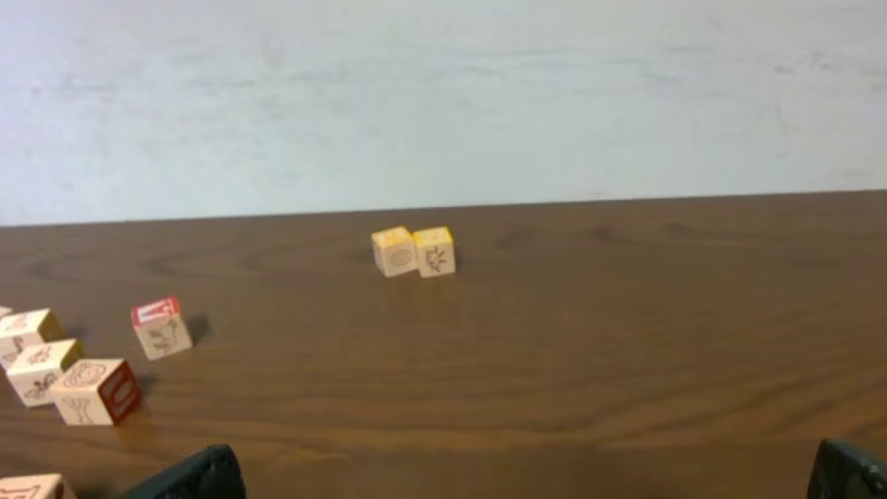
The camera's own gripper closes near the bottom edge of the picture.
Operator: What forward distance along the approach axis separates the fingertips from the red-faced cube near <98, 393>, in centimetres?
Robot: 21 centimeters
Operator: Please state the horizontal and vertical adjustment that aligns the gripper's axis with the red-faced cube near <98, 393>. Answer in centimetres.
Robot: 25 centimeters left, then 13 centimeters down
